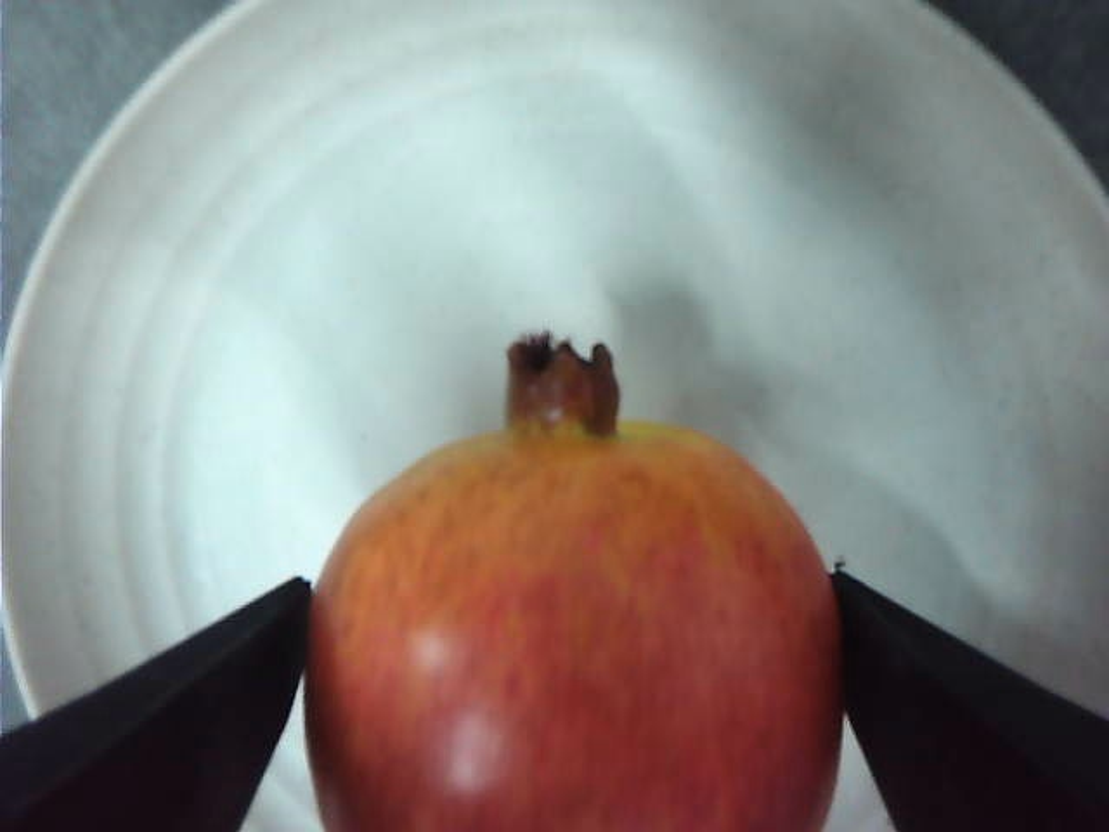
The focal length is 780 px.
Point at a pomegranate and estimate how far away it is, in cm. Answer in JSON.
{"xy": [576, 623], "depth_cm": 8.6}
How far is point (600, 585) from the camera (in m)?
0.089
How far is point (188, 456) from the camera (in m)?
0.160
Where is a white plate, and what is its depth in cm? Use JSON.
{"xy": [829, 241], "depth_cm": 14.5}
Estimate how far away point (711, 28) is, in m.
0.144
